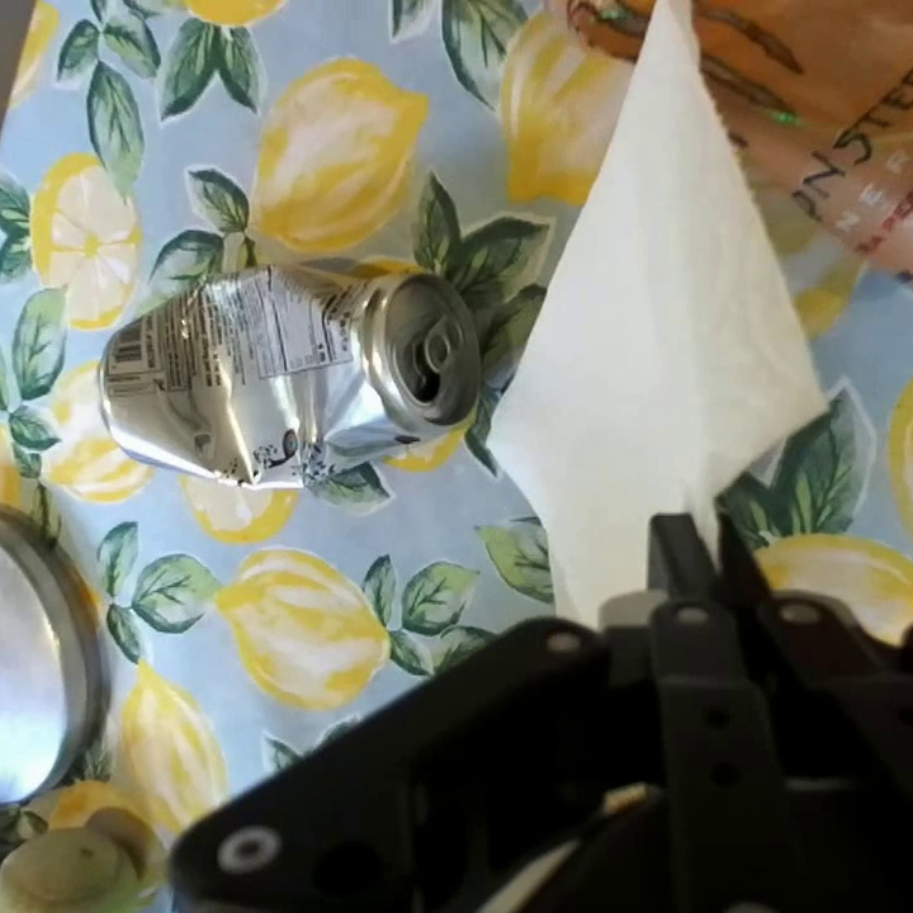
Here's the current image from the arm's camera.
Width of the crushed silver can at (273, 375) please. Answer in centimeters. Digits only.

8.4

depth check: the towel vs the crushed silver can at (273, 375), which is farther

crushed silver can

Tell me how far into the scene the orange can at (883, 152) sits, measured from the camera. Answer in centimeters. Digits only.

22.7

From the image, estimate how long the crushed silver can at (273, 375) really is. Answer in centimeters. Digits only.

15.1

